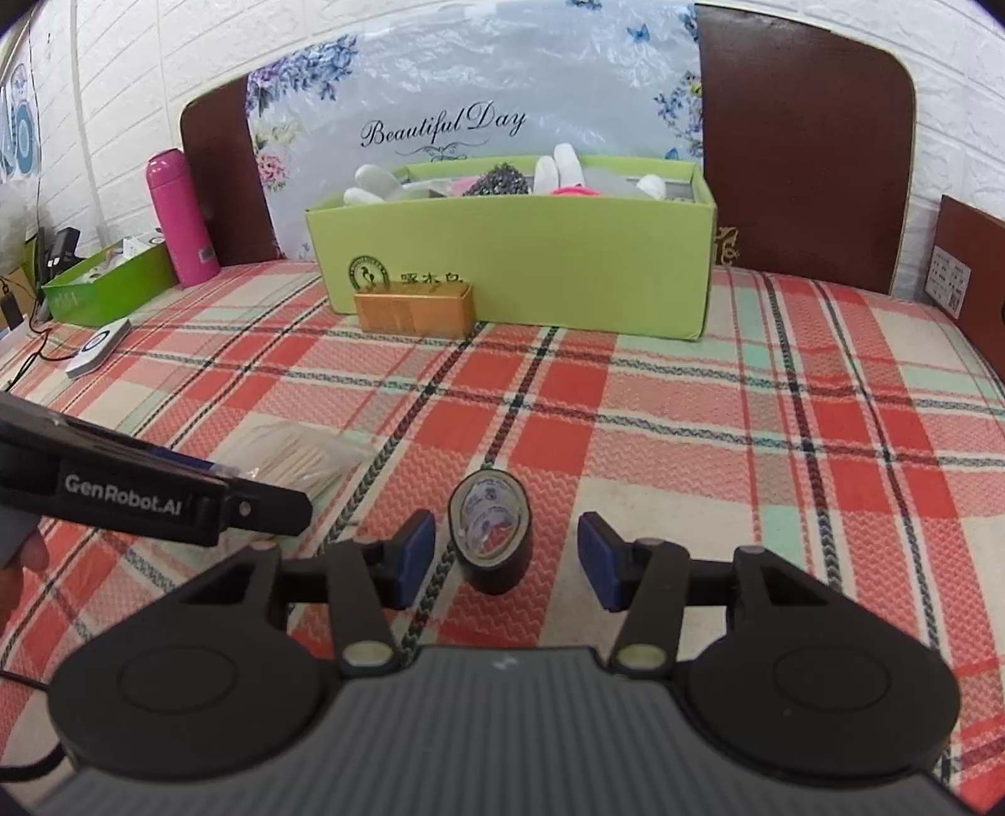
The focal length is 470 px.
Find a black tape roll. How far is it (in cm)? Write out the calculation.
Location: (490, 508)
Endpoints: (451, 537), (531, 526)
Span in pixels = √((531 − 451)² + (537 − 526)²) = 81 px
Real span ≈ 2.4 cm
Distance = focal length × real span / span in pixels = 470 × 2.4 / 81 = 13.9 cm
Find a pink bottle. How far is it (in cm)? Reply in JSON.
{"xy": [169, 179], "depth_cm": 43.0}
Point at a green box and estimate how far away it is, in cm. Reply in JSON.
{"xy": [577, 262], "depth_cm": 26.4}
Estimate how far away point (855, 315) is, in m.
0.278
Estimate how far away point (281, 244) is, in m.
0.514
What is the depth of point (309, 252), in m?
0.514
